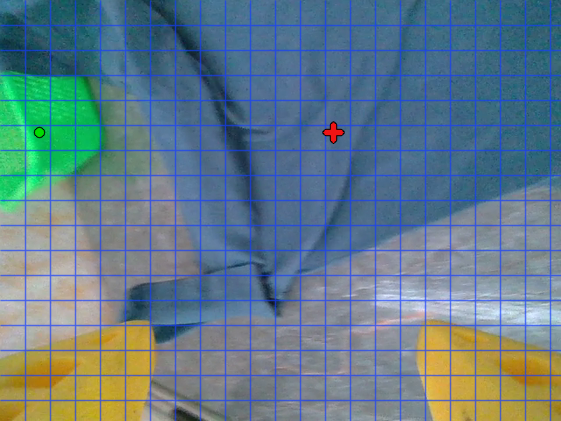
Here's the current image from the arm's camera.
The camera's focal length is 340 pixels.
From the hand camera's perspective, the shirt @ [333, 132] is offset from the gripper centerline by 1.5cm up.
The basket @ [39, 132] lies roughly 39.6cm from the fingertips.
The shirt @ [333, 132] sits 24.1cm from the camera.
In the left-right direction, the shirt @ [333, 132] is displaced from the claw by 3.4cm to the right.
